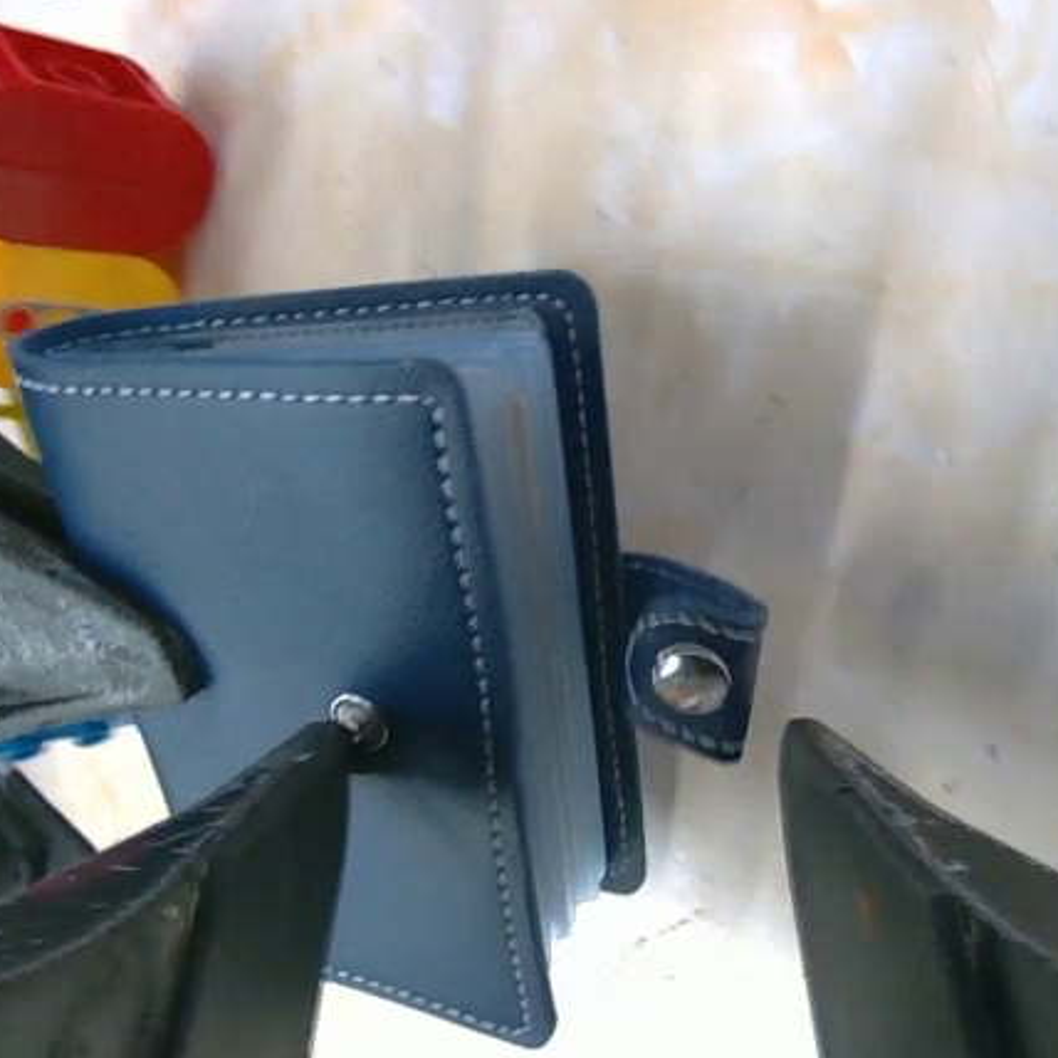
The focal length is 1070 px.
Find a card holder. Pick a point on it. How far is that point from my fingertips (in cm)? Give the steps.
Where the fingertips would meet: at (567, 741), depth ≈ 14.9 cm
Card holder: at (330, 451), depth ≈ 12.6 cm
Forward = object depth - fingertip depth = 12.6 - 14.9 = -2.3 cm
Right of the fingertips ≈ -2.7 cm
Down from the fingertips ≈ -3.7 cm
Straight-line distance = √(forward² + right² + down²) = √((-2.3)² + (-2.7)² + (-3.7)²) = 5.1 cm
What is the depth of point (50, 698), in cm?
16.2
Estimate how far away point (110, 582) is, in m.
0.15
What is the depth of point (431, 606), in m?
0.13
